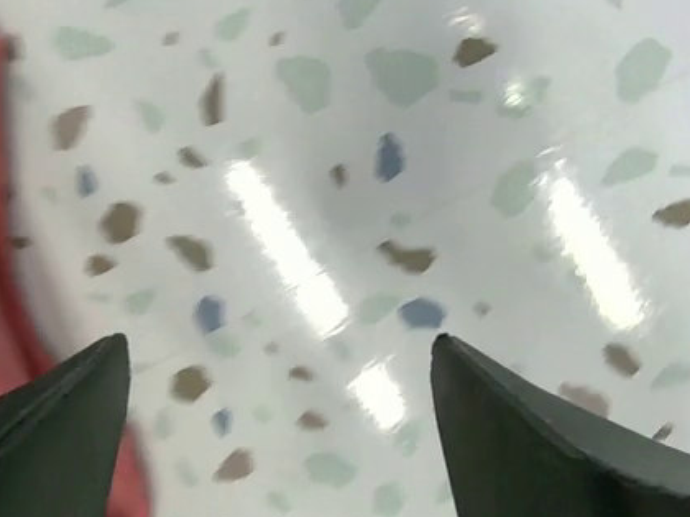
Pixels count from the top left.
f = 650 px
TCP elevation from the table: 9.0 cm
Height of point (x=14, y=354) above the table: 2.0 cm
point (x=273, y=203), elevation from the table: 0.0 cm
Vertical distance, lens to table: 22.3 cm
